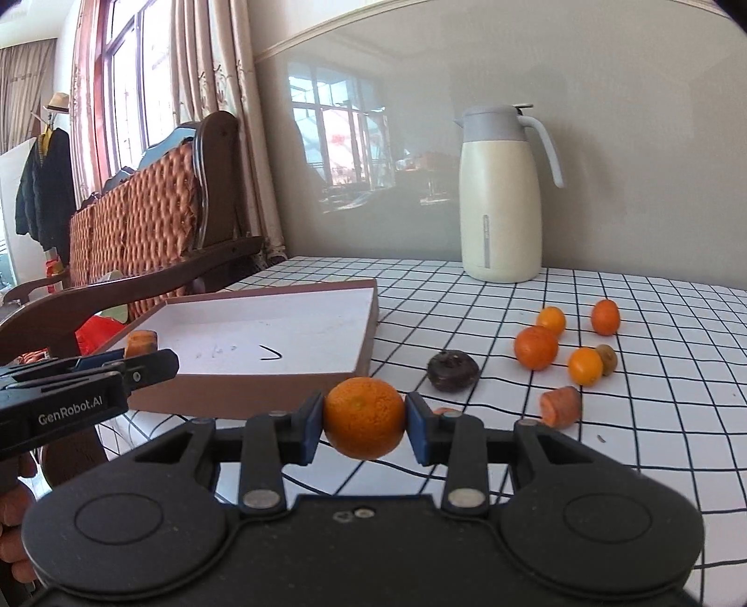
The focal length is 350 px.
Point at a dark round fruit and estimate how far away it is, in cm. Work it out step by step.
Position in the image: (453, 370)
Edge pixels: (426, 371), (479, 371)
Size in the image = 479 − 426 = 53 px
True size ≈ 4.3 cm
Distance from the camera = focal length × true size / size in the image = 350 × 4.3 / 53 = 28.4 cm
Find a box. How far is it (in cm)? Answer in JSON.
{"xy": [369, 322], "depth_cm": 33.3}
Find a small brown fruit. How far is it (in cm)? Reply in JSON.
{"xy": [607, 358], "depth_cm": 24.6}
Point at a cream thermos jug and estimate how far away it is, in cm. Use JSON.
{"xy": [500, 196], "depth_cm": 44.3}
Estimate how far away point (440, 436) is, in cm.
9.2
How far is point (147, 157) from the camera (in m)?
0.873
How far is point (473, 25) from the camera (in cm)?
44.1
